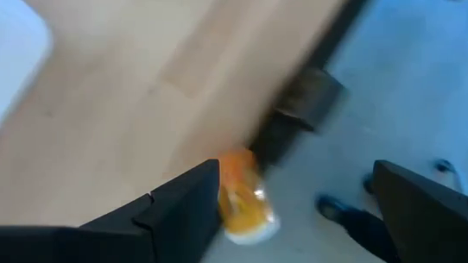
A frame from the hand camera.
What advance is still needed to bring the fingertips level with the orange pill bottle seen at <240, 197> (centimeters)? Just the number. 10.9
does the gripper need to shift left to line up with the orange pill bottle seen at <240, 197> yes
